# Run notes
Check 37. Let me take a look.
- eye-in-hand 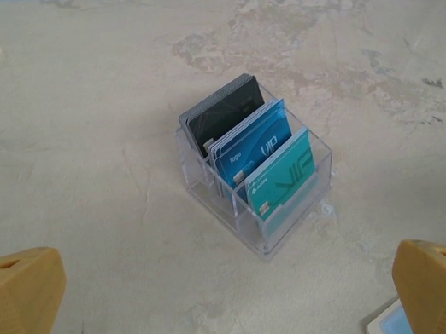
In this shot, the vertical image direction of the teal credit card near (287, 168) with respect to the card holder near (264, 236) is up.
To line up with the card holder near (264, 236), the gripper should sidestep right.
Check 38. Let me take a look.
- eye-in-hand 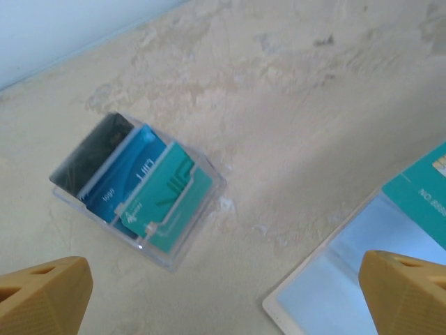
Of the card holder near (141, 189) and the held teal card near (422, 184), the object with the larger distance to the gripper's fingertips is the card holder.
